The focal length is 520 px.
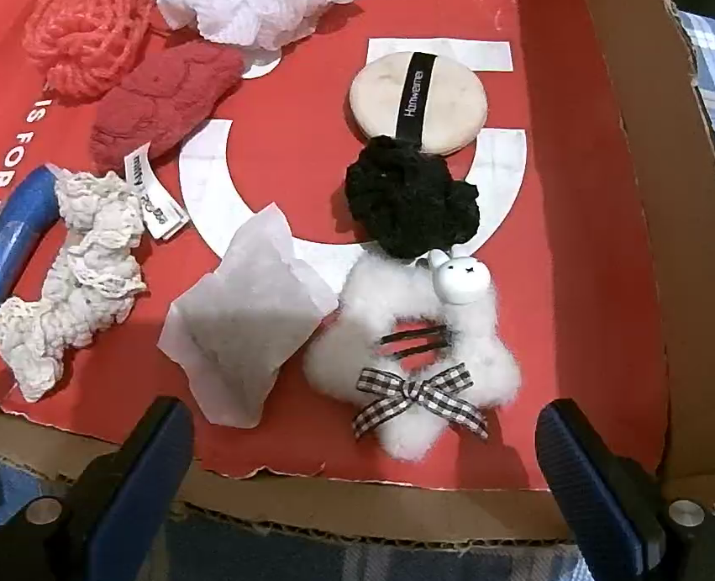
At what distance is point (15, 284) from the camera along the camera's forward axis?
182 millimetres

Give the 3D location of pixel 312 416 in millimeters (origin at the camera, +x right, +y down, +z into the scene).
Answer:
(-14, 38, 152)

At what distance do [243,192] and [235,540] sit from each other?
0.123 meters

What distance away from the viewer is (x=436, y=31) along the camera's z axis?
22.0 centimetres

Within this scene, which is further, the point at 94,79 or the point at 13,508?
the point at 94,79

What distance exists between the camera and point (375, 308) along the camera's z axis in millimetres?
155

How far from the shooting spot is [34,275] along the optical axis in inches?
7.25

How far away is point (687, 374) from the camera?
0.345ft

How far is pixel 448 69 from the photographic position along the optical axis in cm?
19.5

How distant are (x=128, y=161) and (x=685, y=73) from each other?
18.3cm

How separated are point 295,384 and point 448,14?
187mm

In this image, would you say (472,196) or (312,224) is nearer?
(472,196)

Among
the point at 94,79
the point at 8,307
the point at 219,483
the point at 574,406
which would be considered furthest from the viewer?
the point at 94,79

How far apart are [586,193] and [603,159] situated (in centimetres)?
1.4

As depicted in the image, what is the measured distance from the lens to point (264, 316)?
153mm

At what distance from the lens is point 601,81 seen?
0.166m

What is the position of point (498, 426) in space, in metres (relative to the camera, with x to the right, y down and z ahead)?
(0.042, 0.041, 0.146)

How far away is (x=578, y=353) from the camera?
0.150 metres

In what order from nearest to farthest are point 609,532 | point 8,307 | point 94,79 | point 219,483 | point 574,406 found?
point 609,532 → point 574,406 → point 219,483 → point 8,307 → point 94,79

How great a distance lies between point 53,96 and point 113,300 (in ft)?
0.506

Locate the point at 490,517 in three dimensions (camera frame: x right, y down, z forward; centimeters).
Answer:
(3.2, 5.5, 11.3)

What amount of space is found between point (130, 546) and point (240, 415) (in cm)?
7.7

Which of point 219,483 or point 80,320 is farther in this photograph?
point 80,320
